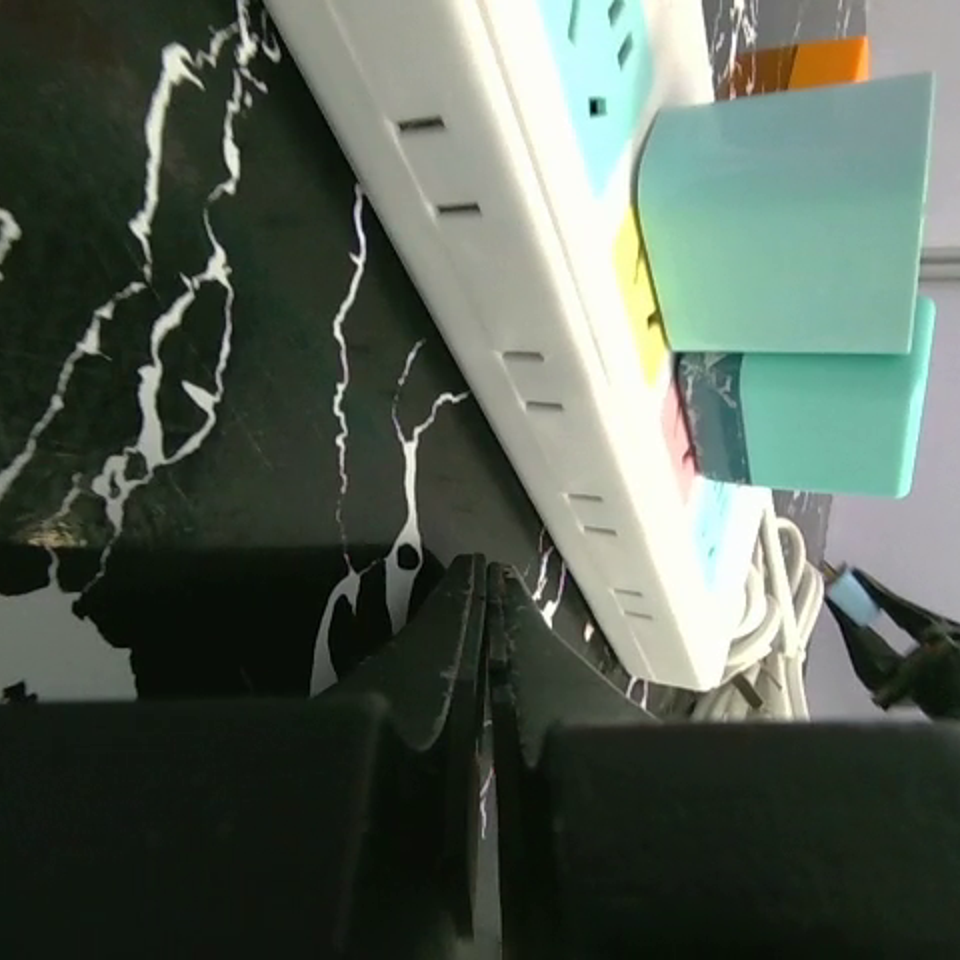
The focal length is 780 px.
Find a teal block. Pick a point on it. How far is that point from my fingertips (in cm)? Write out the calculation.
Where the fingertips would meet: at (488, 588), depth ≈ 14.9 cm
Teal block: at (783, 199), depth ≈ 11.6 cm
Forward = object depth - fingertip depth = 11.6 - 14.9 = -3.3 cm
Right of the fingertips ≈ 4.4 cm
Down from the fingertips ≈ -6.2 cm
Straight-line distance = √(forward² + right² + down²) = √((-3.3)² + 4.4² + (-6.2)²) = 8.3 cm
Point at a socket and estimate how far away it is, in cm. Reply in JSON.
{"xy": [601, 41], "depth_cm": 10.9}
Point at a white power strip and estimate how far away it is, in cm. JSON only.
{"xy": [437, 91], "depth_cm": 9.3}
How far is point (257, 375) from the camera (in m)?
0.101
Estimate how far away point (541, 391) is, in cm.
13.5
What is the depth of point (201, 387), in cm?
9.4
